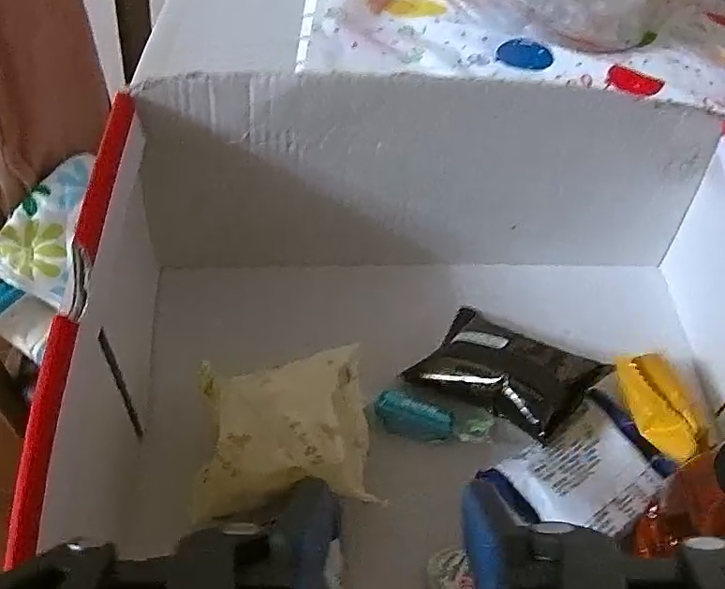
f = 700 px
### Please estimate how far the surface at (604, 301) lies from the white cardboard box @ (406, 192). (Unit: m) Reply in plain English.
In the real scene, the surface at (604, 301) and the white cardboard box @ (406, 192) are separated by 0.121 m, point to point.

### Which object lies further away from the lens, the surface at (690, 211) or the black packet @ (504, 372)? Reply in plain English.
Of the surface at (690, 211) and the black packet @ (504, 372), the camera is farther from the surface at (690, 211).

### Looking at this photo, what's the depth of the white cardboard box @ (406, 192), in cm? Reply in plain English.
The depth of the white cardboard box @ (406, 192) is 32.7 cm.

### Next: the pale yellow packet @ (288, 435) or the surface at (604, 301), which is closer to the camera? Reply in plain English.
Out of the pale yellow packet @ (288, 435) and the surface at (604, 301), closest to the camera is the pale yellow packet @ (288, 435).

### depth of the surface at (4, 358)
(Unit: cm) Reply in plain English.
In this image, the depth of the surface at (4, 358) is roughly 65.3 cm.

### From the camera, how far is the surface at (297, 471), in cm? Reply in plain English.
The surface at (297, 471) is at a depth of 24.3 cm.

